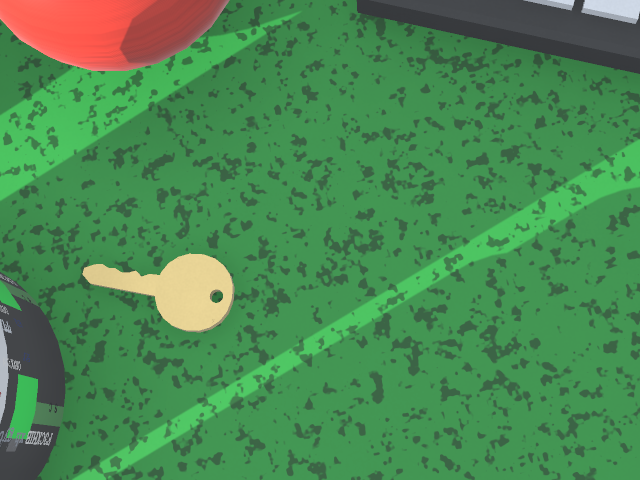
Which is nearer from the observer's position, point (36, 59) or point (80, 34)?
point (80, 34)

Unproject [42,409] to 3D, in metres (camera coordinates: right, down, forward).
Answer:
(-0.075, 0.046, 0.257)

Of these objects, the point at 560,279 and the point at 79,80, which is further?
the point at 79,80

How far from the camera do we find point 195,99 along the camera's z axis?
300 mm

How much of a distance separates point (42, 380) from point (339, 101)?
121 millimetres

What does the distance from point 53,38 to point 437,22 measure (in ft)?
0.375

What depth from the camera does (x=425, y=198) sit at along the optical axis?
28.8cm

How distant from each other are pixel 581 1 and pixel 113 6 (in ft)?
0.449

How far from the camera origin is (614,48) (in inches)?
11.08

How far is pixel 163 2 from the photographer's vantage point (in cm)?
25.2

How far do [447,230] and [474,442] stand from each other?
0.062 metres

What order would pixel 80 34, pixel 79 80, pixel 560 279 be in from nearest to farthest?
pixel 80 34, pixel 560 279, pixel 79 80

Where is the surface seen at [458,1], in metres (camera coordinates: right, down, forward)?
(0.042, -0.072, 0.287)

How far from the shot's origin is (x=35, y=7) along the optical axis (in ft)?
0.821

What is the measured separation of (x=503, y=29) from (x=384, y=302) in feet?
0.293

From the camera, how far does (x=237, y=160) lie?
11.60 inches

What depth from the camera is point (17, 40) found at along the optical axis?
30.9 centimetres

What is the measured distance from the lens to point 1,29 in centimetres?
31.0

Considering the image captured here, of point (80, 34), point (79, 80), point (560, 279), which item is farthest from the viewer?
point (79, 80)

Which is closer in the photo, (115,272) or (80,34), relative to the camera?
(80,34)

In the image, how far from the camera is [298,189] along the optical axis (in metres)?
0.291

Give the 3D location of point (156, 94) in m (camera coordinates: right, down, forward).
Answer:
(-0.052, -0.046, 0.301)

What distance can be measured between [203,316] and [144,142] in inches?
2.33
